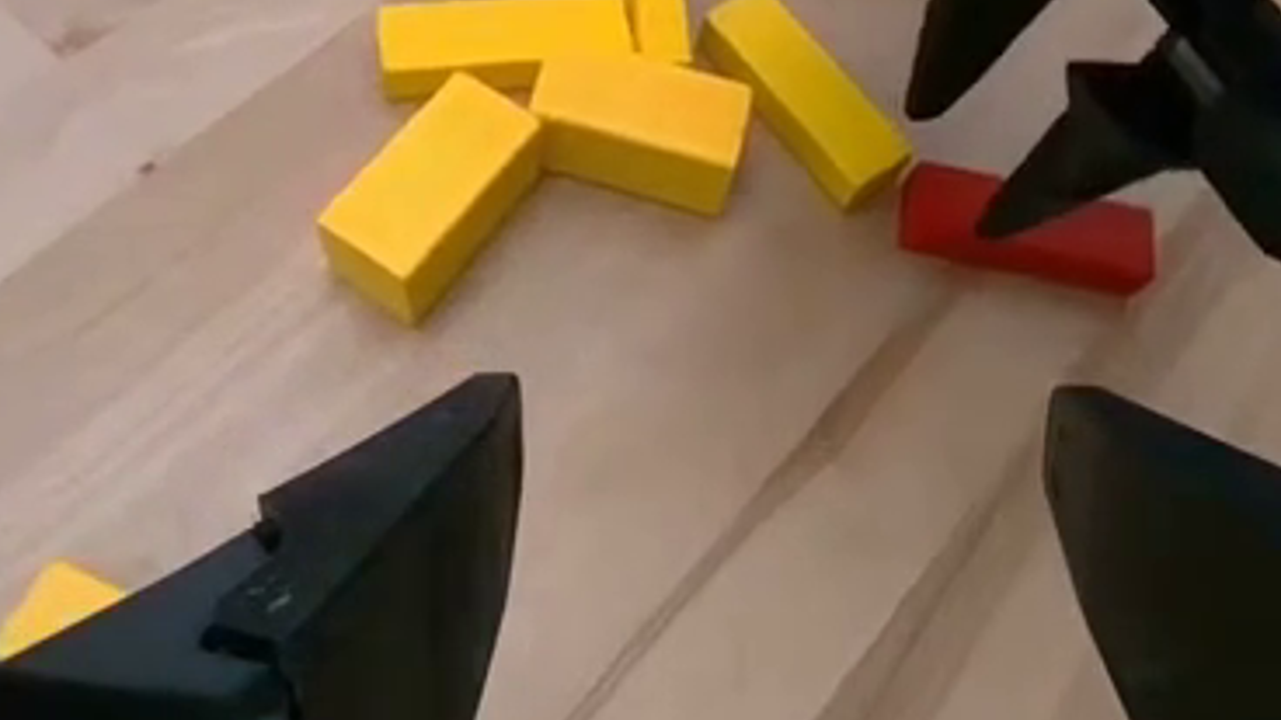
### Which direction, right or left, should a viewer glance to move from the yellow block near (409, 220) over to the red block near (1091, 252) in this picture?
Right.

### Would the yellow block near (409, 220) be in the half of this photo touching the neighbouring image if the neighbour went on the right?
No.

